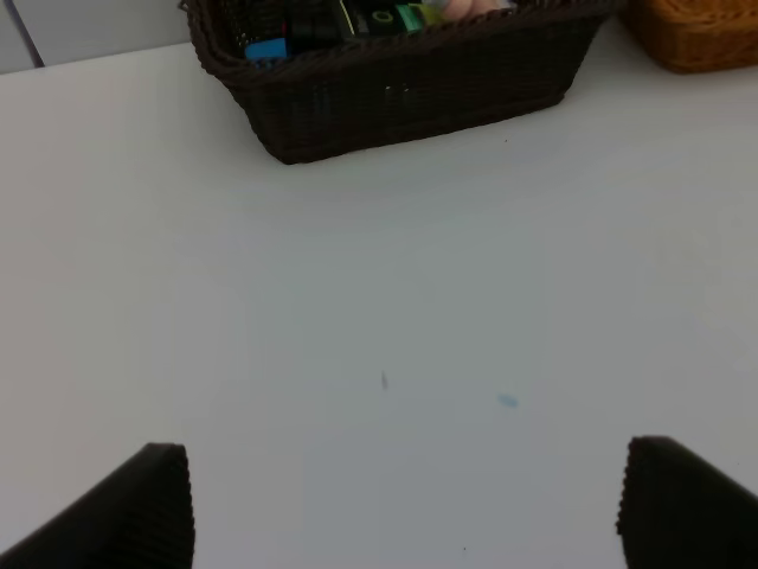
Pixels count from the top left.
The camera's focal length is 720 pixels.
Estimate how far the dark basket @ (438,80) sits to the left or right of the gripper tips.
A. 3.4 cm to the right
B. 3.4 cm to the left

A

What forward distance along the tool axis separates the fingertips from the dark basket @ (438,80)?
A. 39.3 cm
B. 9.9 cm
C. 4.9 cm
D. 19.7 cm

A

